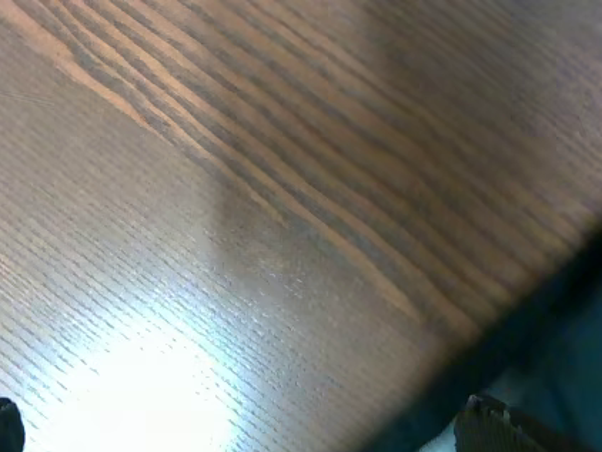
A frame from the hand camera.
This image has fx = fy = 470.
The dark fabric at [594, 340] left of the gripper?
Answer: no
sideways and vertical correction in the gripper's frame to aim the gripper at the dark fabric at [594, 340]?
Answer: 16.4cm to the right and 5.6cm down
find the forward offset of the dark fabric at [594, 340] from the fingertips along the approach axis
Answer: approximately 10.4cm
